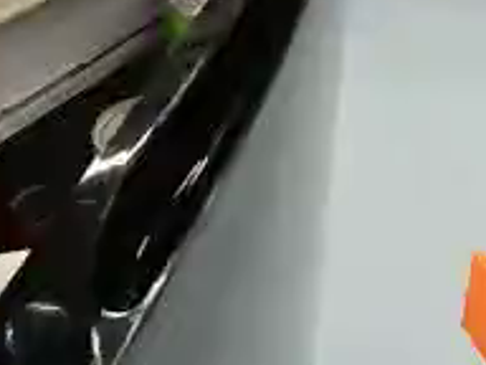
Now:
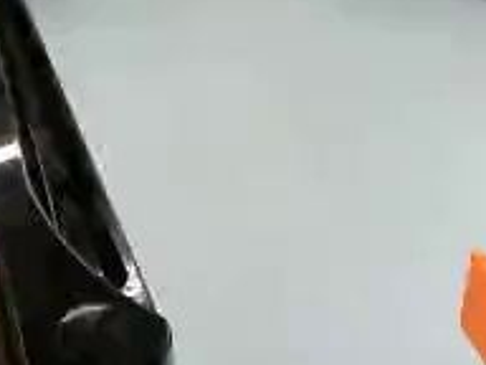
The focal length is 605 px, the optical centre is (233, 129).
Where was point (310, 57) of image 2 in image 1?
out of view
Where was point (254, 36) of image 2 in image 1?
out of view
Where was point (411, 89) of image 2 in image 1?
out of view
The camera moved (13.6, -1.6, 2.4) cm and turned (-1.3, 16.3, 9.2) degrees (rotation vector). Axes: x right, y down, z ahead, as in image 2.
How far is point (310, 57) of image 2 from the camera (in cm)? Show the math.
Same point in image 1: out of view, so can't triangulate
Depth by eye ≈ 166.5 cm
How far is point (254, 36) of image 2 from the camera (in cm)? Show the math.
Same point in image 1: out of view, so can't triangulate
Depth by eye ≈ 173.6 cm
